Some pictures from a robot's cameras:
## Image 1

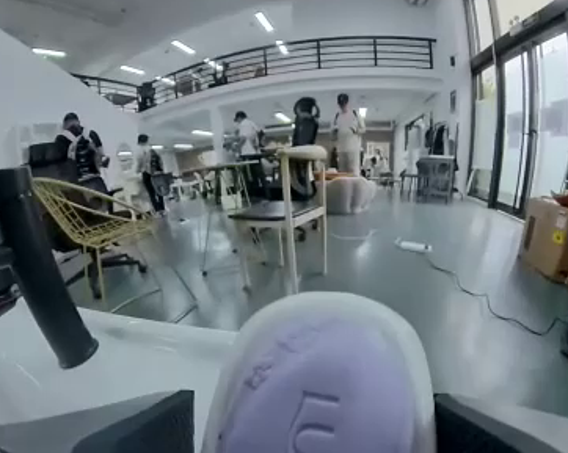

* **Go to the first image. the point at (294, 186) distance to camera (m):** 1.88
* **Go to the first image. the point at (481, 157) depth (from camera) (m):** 3.40
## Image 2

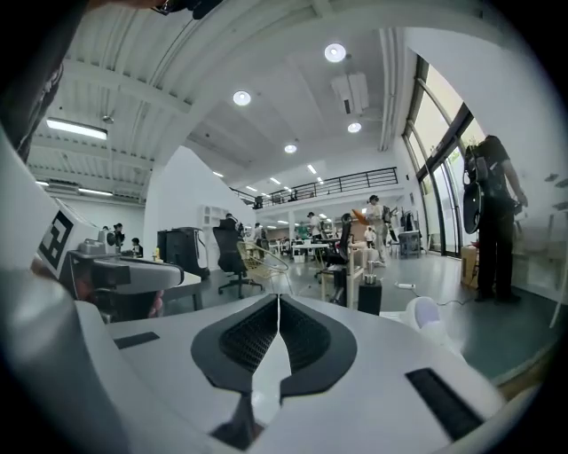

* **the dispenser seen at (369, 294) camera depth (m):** 0.30
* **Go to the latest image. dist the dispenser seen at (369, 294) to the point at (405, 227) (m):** 5.27
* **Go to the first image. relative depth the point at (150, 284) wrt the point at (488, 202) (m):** -1.60
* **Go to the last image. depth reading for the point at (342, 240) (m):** 2.01
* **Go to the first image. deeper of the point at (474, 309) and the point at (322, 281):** point at (322, 281)
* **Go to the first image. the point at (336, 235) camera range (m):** 1.99
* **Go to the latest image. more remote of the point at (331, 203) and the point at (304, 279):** point at (331, 203)
